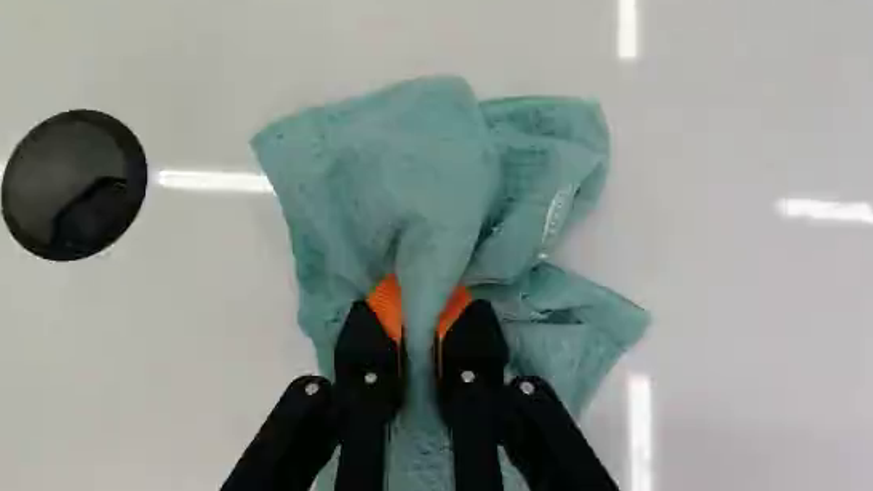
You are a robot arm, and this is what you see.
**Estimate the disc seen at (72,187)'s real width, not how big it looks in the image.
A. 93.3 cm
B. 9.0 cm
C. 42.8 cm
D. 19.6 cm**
B

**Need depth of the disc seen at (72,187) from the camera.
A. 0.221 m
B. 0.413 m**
A

